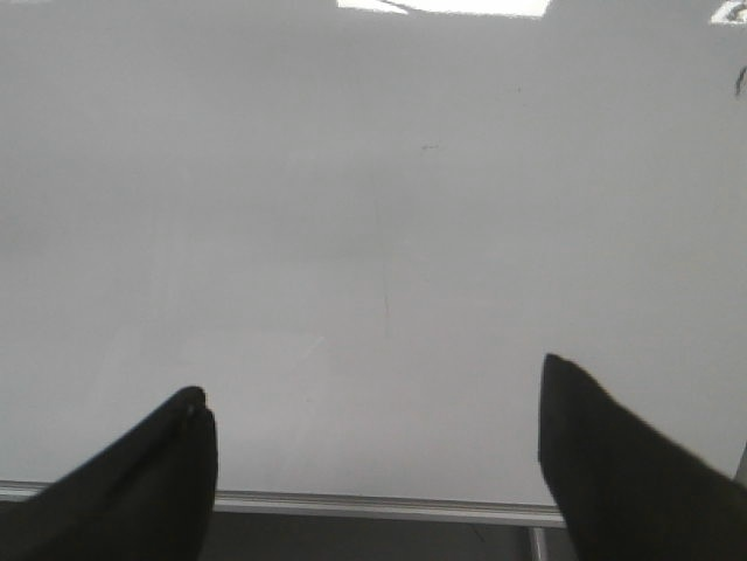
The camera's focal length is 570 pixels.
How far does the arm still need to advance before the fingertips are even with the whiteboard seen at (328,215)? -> 0.219 metres ahead.
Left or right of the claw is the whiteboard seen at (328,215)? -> left
